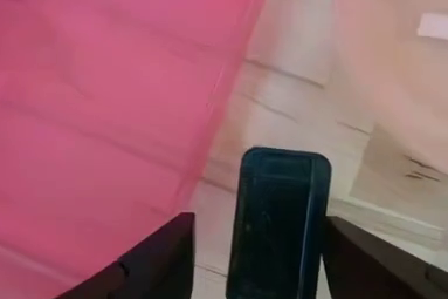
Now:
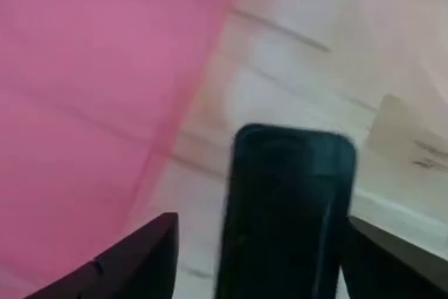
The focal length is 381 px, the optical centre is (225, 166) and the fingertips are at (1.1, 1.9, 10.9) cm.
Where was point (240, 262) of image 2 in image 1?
[244, 245]
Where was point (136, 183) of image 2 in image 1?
[171, 202]
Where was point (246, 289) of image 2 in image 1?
[249, 264]
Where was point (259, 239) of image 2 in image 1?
[259, 233]
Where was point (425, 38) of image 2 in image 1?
[404, 72]
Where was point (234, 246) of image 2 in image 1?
[242, 234]
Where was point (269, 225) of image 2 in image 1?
[266, 219]
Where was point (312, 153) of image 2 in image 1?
[296, 167]
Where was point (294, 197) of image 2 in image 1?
[283, 198]
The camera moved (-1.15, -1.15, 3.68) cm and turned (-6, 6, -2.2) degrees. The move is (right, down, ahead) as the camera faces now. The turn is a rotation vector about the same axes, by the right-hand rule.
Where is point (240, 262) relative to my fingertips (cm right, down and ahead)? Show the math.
In image 1: (244, 245)
Lens distortion: small
Without the rotation = (244, 245) rotated by (6, -6, 2.2) degrees = (202, 204)
Disparity in y = 204 − 262 = -58 px
Pixels from centre = 204 − 166 = 38 px
Depth = (focal length × move down − pixels from centre × move ahead) ÷ disparity = (381 × (-1.15) − 38 × 3.68) ÷ (-58) = (-438.15 − 139.84) ÷ (-58) = -577.99 ÷ (-58) = 10.0 cm
Right of the camera = (x − centre x) × depth ÷ focal length = (240 − 225) × 10.0 ÷ 381 = 0.4 cm
Down from the camera = (y − centre y) × depth ÷ focal length = (262 − 166) × 10.0 ÷ 381 = 2.5 cm
From the fingertips = (right, down, depth) − fingertips = (0.4, 2.5, 10.0) − (1.1, 1.9, 10.9) = (-0.7, 0.6, -0.9) cm
Between the fingers? yes
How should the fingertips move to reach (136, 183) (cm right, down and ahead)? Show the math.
In image 1: (171, 202)
Lens distortion: small
Without the rotation = (171, 202) rotated by (6, -6, 2.2) degrees = (129, 159)
Disparity in y = 159 − 183 = -24 px
Pixels from centre = 159 − 166 = -7 px
Depth = (focal length × move down − pixels from centre × move ahead) ÷ disparity = (381 × (-1.15) − (-7) × 3.68) ÷ (-24) = (-438.15 − (-25.76)) ÷ (-24) = -412.39 ÷ (-24) = 17.2 cm
Right of the camera = (x − centre x) × depth ÷ focal length = (136 − 225) × 17.2 ÷ 381 = -4.0 cm
Down from the camera = (y − centre y) × depth ÷ focal length = (183 − 166) × 17.2 ÷ 381 = 0.8 cm
From the fingertips = (right, down, depth) − fingertips = (-4.0, 0.8, 17.2) − (1.1, 1.9, 10.9) = (-5.1, -1.1, 6.3) cm
Between the fingers? no
